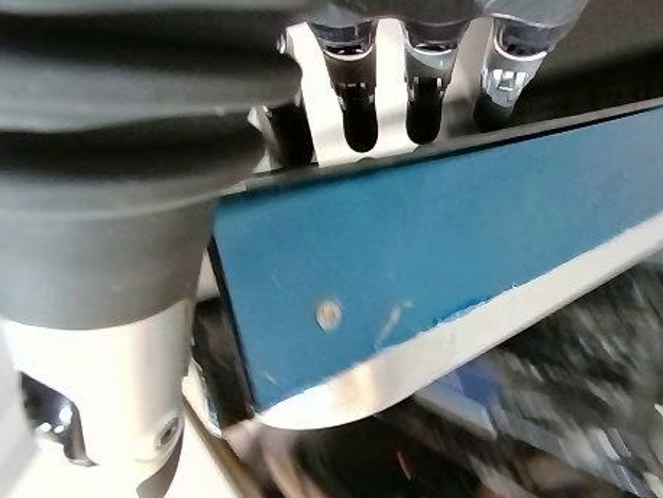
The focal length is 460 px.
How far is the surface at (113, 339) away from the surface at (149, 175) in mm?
32 millimetres
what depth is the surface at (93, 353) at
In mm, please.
76 millimetres
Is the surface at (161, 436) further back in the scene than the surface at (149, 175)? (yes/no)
yes
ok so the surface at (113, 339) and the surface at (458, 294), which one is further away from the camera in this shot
the surface at (458, 294)
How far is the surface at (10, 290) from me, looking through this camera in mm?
69 millimetres
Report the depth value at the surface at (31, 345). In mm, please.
75 millimetres
